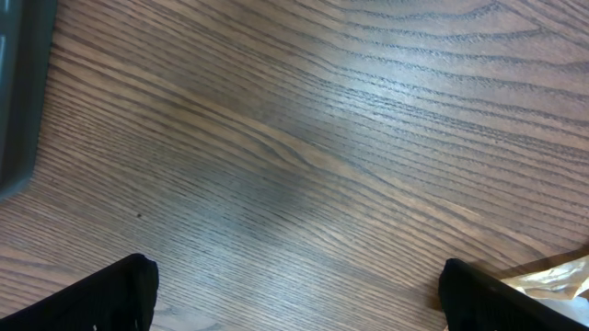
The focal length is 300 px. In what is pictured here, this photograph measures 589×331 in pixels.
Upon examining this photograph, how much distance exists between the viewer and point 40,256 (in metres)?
0.22

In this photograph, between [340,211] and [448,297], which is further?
[340,211]

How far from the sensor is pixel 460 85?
0.615 feet

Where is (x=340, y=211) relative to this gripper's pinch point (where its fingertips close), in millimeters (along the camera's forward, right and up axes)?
(115, 32, 2)

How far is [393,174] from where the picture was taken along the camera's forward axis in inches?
7.99

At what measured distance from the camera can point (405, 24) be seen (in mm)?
178

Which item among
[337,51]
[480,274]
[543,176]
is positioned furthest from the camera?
[543,176]

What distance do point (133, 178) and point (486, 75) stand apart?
0.789 ft

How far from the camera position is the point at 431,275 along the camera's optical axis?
0.736 feet

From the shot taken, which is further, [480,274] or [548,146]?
[548,146]

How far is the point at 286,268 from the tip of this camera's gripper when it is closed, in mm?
135

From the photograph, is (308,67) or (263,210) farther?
(263,210)

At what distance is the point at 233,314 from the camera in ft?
0.77

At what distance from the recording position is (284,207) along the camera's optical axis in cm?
21.0

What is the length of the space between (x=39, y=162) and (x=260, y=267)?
0.17 m

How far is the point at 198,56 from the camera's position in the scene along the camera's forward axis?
183 millimetres

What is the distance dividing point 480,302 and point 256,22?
0.17 meters

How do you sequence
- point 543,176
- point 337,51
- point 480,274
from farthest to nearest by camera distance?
point 543,176 > point 337,51 > point 480,274

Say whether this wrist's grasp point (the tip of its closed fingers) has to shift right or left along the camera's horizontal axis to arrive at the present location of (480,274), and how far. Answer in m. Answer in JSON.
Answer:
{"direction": "right", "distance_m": 0.051}

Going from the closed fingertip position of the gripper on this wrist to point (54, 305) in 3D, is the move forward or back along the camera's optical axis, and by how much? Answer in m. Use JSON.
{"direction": "back", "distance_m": 0.034}

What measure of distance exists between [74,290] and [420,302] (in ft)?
0.77

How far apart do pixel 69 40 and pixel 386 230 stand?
24.0cm

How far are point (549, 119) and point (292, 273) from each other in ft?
0.67

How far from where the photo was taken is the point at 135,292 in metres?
0.09

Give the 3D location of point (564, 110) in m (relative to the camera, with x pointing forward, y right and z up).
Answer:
(0.191, 0.174, 0.036)

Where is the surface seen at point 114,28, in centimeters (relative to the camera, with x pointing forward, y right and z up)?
(17.9, -10.9, 8.3)

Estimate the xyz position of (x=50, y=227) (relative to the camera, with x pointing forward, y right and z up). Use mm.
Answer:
(215, -178, -45)
